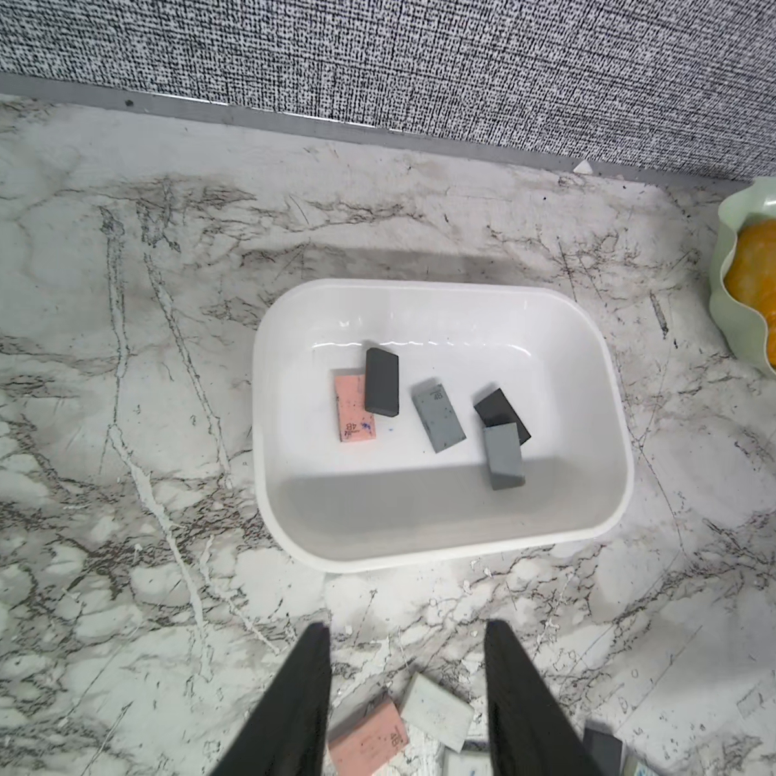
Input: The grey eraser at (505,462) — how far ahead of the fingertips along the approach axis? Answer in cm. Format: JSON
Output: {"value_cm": 20}
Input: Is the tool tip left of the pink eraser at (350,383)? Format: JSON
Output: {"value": false}
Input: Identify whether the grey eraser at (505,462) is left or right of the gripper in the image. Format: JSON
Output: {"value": "right"}
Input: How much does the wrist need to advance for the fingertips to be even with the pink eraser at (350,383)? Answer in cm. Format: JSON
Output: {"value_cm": 21}
